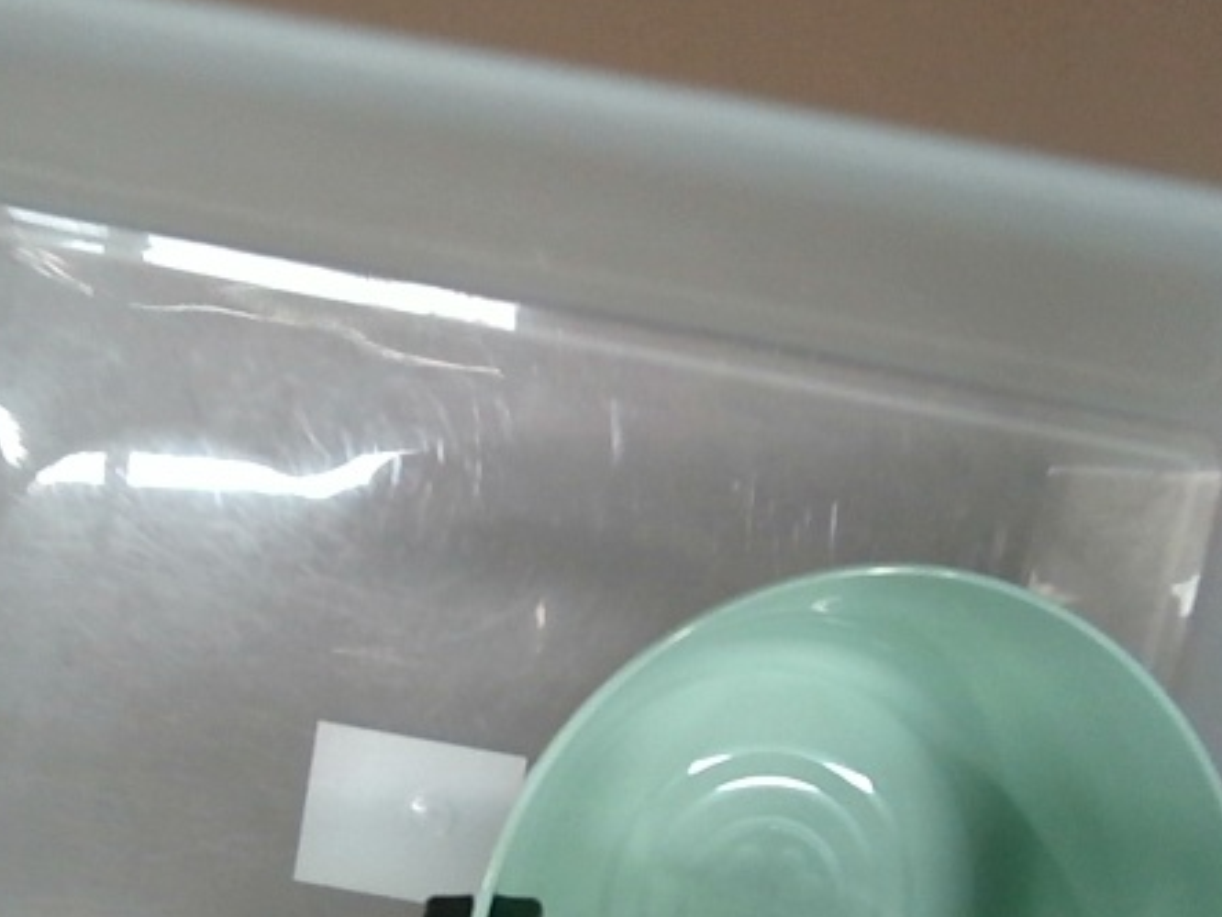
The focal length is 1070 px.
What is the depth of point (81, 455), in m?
0.22
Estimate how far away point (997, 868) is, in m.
0.18
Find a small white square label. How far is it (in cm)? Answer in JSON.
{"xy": [405, 813], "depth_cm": 22.7}
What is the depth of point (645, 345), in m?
0.22
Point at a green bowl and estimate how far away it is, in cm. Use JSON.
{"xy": [882, 833], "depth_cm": 19.1}
